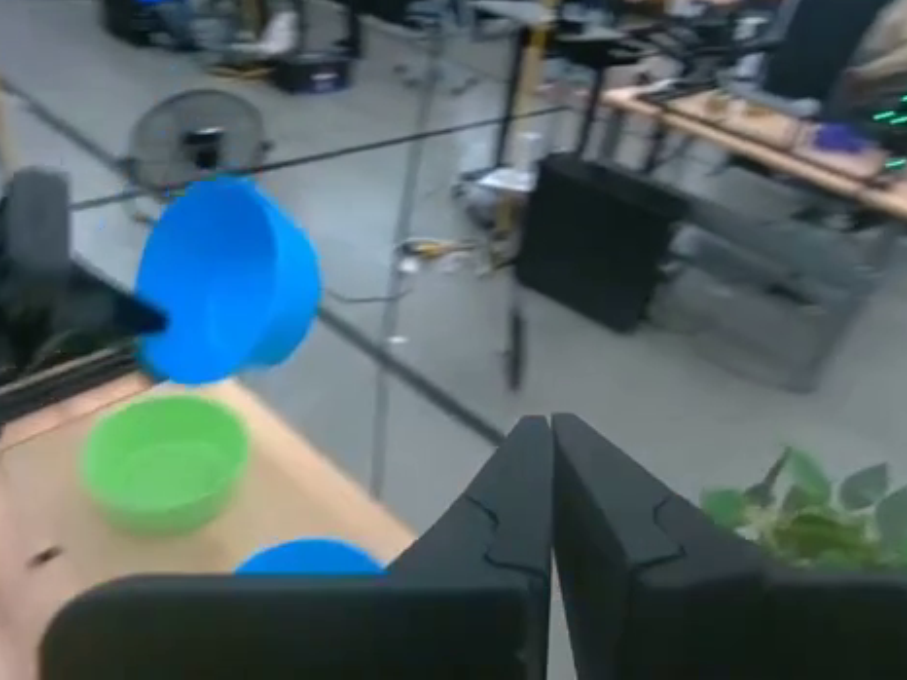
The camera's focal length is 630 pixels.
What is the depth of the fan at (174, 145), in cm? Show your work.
Physical span ≈ 54.7 cm
Edges: (126, 161), (261, 117)
Span in the image = √((261 - 126)² + (161 - 117)²) = 142 px
Depth = focal length · physical span / span in the image = 630 · 54.7 / 142 = 242.7 cm
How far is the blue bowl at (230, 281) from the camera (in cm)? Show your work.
Physical span ≈ 11.0 cm
Edges: (218, 180), (235, 370)
Span in the image = √((235 - 218)² + (370 - 180)²) = 191 px
Depth = focal length · physical span / span in the image = 630 · 11.0 / 191 = 36.3 cm
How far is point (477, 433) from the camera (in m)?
2.021
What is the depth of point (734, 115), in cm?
250.3
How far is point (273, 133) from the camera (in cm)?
357.7
